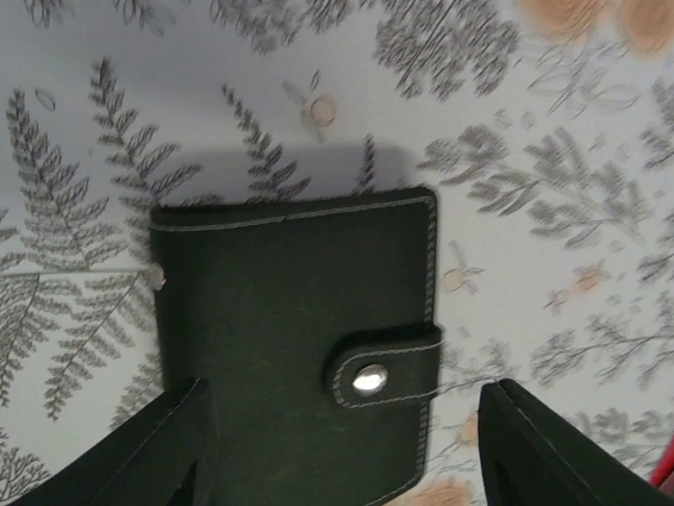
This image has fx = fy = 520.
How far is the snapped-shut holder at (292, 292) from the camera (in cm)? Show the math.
True span ≈ 7.8 cm
Edges: (162, 364), (441, 343)
Apparent span = √((441 - 162)² + (364 - 343)²) = 280 px
Depth = focal length × true span / apparent span = 520 × 7.8 / 280 = 14.5 cm
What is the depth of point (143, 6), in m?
0.119
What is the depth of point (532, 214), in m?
0.180
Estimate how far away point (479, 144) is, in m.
0.164
